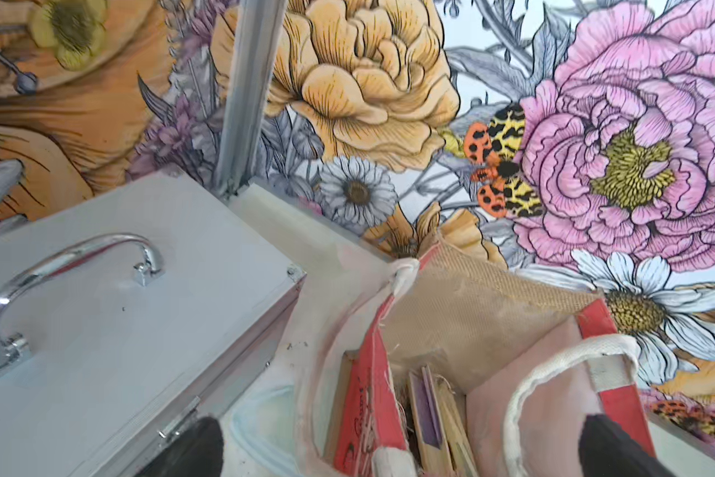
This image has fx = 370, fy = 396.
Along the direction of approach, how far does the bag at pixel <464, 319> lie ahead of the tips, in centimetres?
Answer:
Roughly 22.7cm.
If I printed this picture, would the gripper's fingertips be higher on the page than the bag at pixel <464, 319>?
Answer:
No.
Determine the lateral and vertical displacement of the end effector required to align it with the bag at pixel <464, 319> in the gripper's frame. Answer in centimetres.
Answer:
The gripper should go 5.6cm to the right and 15.0cm down.
